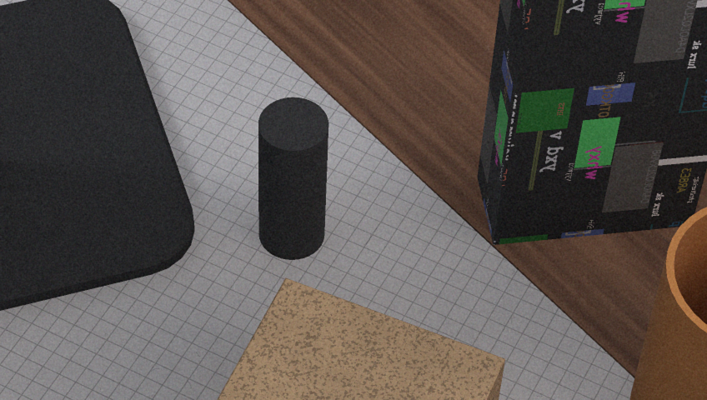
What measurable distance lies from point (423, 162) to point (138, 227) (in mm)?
134

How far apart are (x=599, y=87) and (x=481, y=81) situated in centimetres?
14.1

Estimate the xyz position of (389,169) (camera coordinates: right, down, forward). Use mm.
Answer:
(16, -14, 920)

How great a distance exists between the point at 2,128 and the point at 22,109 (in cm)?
1.4

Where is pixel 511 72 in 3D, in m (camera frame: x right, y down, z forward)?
(0.064, -0.052, 0.817)

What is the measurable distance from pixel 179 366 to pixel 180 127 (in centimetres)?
13.1

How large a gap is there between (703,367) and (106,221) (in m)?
0.27

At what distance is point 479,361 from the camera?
0.80 meters

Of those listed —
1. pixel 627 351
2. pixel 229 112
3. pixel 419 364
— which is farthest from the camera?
pixel 229 112

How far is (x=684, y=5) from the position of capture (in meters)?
0.79

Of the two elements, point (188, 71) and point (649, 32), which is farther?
point (188, 71)

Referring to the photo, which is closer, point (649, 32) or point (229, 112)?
point (649, 32)

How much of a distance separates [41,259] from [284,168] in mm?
117

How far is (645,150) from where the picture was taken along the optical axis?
2.804ft

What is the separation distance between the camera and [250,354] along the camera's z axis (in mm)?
795

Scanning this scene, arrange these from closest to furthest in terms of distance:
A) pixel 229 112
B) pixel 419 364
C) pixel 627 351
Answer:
pixel 419 364 → pixel 627 351 → pixel 229 112

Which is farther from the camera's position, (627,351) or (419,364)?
(627,351)

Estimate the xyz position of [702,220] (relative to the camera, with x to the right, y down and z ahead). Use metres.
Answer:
(0.135, 0.008, 0.782)

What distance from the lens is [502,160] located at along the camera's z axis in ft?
2.80

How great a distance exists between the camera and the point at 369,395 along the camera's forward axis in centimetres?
78.5

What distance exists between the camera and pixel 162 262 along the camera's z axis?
87.3 cm

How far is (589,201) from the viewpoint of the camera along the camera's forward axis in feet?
2.88

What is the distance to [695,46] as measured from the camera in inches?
31.75
